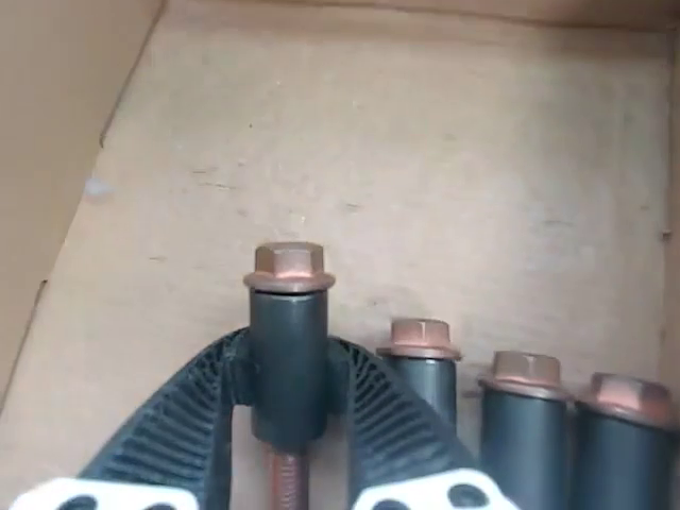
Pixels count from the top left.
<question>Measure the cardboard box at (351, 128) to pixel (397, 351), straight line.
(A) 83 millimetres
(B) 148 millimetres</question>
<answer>A</answer>
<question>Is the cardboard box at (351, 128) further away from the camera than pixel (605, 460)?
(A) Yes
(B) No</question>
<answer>A</answer>
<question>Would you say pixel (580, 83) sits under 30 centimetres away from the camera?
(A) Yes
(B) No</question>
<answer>A</answer>
